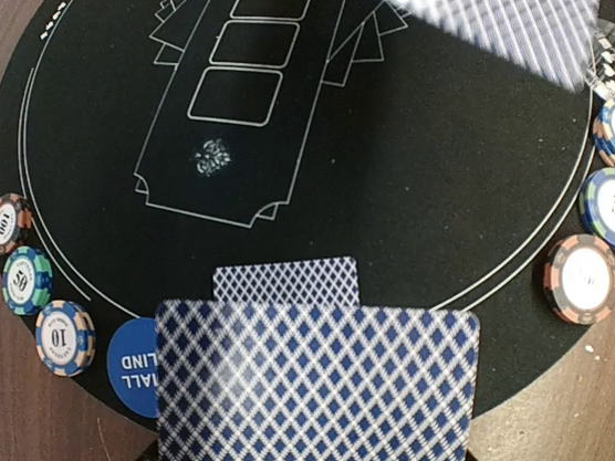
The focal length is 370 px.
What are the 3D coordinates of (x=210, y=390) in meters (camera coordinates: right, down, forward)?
(-0.018, 0.030, 0.064)

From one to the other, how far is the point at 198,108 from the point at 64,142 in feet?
0.317

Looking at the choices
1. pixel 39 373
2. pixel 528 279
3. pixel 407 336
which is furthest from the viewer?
pixel 39 373

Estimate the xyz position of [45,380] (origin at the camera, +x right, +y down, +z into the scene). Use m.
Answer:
(-0.153, 0.087, 0.168)

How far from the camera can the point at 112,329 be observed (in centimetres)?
16.6

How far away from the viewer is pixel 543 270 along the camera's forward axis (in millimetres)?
143

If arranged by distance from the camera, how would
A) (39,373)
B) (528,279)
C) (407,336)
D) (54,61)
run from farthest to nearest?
1. (54,61)
2. (39,373)
3. (528,279)
4. (407,336)

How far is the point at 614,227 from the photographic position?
134 millimetres

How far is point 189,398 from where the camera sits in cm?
6.3

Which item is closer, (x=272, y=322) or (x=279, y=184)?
(x=272, y=322)

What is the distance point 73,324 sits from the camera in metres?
0.159

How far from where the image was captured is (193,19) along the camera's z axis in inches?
7.89

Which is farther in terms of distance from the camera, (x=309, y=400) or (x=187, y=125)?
(x=187, y=125)

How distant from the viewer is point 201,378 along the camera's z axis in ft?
0.211

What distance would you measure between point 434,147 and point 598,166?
0.090 m

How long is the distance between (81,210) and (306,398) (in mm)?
181

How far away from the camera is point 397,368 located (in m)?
0.060

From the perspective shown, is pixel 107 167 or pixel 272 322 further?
pixel 107 167

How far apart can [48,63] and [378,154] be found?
0.255 meters

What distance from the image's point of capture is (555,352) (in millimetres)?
134

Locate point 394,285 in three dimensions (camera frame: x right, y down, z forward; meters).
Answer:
(0.036, 0.023, 0.152)

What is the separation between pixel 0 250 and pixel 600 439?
0.350 m

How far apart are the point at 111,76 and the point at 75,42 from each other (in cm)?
6.6
